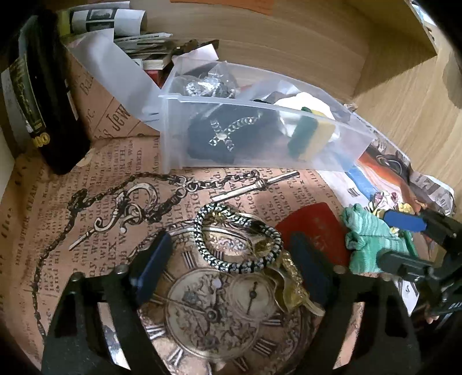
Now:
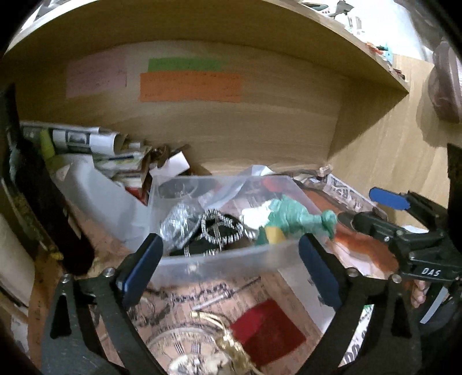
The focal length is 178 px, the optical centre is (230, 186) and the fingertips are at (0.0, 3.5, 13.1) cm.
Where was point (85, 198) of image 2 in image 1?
[95, 71]
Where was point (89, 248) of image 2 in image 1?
[84, 136]
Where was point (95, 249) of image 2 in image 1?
[92, 139]
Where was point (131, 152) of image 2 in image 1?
[157, 33]
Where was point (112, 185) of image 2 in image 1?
[129, 60]
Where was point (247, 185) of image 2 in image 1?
[273, 96]
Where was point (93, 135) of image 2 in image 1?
[121, 9]
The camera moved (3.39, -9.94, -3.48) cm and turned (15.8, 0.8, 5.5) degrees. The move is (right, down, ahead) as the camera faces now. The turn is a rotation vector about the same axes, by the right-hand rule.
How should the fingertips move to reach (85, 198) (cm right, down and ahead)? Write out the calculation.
In image 1: (95, 71)
Lens distortion: too large to triangulate
Estimated depth ~ 19.6 cm
Right of the camera ~ -21.3 cm
Down from the camera ~ 1.7 cm
Offset = (right, down, depth) - fingertips = (-21.3, 1.7, 19.6) - (0.0, 3.5, 13.1) = (-21.3, -1.8, 6.5) cm
Between the fingers? no
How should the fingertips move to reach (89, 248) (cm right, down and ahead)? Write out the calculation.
In image 1: (84, 136)
Lens distortion: too large to triangulate
Estimated depth ~ 20.4 cm
Right of the camera ~ -22.7 cm
Down from the camera ~ 10.0 cm
Offset = (right, down, depth) - fingertips = (-22.7, 10.0, 20.4) - (0.0, 3.5, 13.1) = (-22.7, 6.5, 7.3) cm
Between the fingers? no
